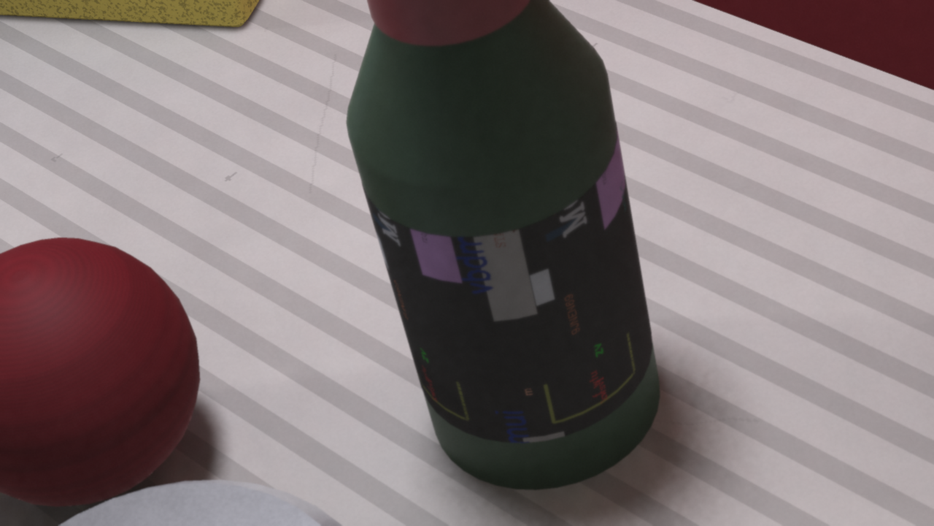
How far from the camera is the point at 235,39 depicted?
0.534m

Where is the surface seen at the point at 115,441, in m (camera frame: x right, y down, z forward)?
(-0.071, 0.036, 0.386)

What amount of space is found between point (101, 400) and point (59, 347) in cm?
1.4

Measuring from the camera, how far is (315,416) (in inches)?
16.66

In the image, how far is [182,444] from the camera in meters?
0.424

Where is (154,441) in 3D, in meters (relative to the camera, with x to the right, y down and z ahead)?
(-0.064, 0.037, 0.393)

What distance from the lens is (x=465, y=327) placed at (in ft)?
1.200

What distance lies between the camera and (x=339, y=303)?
1.470 feet

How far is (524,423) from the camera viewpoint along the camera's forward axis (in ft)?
1.253

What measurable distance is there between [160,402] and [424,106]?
0.311 feet

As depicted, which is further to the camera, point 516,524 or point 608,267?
point 516,524

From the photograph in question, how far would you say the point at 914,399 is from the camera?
1.296ft

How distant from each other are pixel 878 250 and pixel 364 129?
0.138m

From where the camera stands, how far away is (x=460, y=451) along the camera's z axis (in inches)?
15.69

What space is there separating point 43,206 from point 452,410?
0.515 feet

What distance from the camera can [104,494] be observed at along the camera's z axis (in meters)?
0.397

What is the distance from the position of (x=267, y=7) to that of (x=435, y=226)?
211 millimetres

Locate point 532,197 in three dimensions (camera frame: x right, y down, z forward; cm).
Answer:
(1.2, -1.2, 34.3)

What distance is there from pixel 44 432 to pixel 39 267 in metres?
0.034

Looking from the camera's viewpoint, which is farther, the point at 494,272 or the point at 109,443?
the point at 109,443
